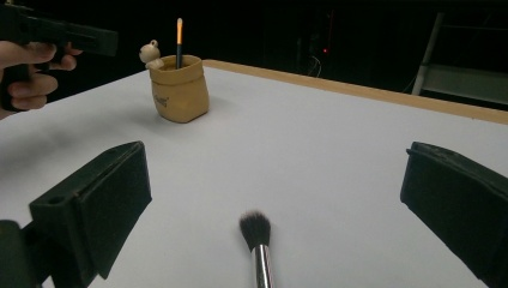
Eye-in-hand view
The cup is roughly 7.5 cm across.
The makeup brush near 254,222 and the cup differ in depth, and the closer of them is the makeup brush.
